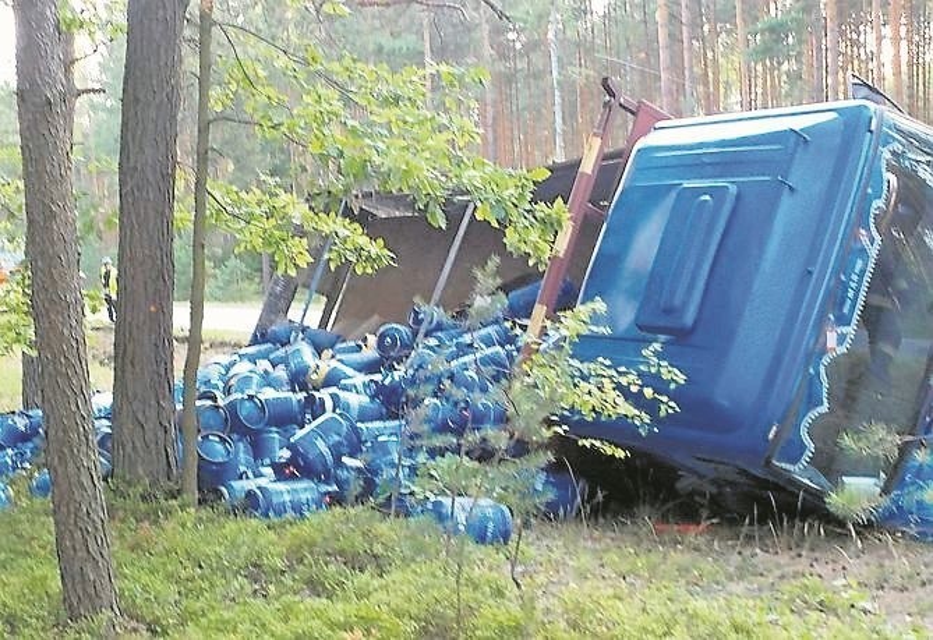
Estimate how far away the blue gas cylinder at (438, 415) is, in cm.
531.2
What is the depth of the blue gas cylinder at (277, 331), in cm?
942.2
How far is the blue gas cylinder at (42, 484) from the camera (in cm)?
522.7
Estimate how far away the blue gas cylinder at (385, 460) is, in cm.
527.3
